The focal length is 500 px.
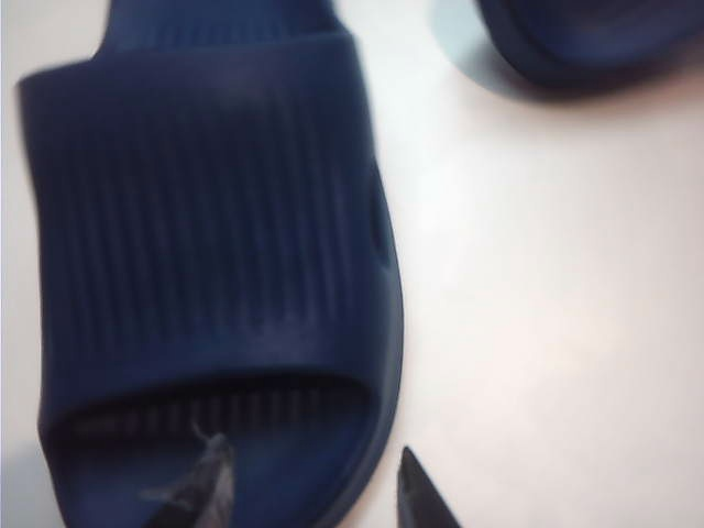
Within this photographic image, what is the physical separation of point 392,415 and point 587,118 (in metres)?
0.146

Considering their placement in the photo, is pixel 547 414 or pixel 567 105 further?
pixel 567 105

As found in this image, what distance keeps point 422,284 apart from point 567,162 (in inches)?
3.11

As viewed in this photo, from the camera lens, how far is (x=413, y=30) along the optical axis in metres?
0.227

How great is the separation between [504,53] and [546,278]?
103 millimetres

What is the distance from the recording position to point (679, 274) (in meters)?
0.188

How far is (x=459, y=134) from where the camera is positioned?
21.0 cm

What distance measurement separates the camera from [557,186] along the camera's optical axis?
0.659 ft

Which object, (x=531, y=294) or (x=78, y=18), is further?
(x=78, y=18)

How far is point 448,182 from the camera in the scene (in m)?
0.203

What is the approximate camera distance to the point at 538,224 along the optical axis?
0.196 meters

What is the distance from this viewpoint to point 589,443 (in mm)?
170

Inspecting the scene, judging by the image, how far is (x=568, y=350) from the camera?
0.592 feet

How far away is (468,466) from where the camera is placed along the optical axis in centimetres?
16.7

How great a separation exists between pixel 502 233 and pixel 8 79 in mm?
226

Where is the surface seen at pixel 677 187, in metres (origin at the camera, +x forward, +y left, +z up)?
(0.199, -0.125, 0.031)

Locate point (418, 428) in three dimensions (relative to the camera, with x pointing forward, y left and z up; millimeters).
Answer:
(174, -20, -57)

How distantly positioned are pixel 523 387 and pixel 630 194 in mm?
90

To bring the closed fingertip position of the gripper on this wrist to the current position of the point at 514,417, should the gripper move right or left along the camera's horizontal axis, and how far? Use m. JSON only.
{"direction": "right", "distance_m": 0.062}

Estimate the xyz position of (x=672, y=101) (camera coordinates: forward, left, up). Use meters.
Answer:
(0.212, -0.131, 0.069)

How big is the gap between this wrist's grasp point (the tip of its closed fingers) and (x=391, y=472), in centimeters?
8.3

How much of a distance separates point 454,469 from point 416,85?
0.155 m

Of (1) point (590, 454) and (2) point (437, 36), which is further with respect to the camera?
(2) point (437, 36)

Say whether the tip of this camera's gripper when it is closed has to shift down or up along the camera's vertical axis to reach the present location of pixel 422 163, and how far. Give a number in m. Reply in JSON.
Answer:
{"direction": "up", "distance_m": 0.080}

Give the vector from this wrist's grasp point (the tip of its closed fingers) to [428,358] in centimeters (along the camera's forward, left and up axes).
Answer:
(8.7, -3.4, 0.4)
